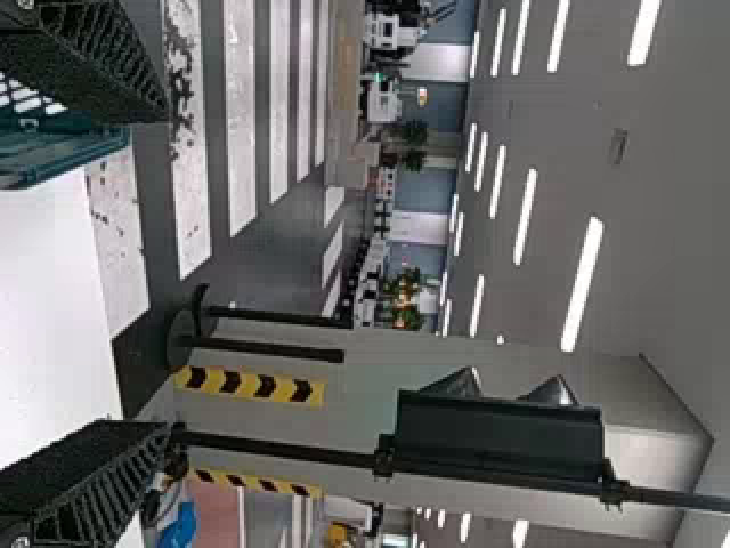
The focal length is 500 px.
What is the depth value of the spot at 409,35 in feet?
29.2ft
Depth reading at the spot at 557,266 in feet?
16.1ft
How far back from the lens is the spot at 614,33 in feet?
13.4ft
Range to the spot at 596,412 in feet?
5.7ft
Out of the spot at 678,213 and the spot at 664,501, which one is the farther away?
the spot at 678,213
